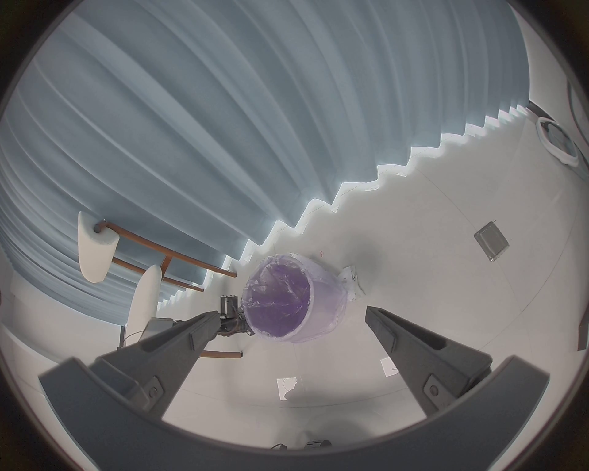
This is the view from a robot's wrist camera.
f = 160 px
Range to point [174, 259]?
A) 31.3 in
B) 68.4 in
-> A
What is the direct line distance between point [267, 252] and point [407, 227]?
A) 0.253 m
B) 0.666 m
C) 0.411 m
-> B
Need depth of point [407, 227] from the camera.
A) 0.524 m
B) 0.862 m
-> A
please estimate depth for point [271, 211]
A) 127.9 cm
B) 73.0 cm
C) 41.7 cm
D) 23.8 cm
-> B
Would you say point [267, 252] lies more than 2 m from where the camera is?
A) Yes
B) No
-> B
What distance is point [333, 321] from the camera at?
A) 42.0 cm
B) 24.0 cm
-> A
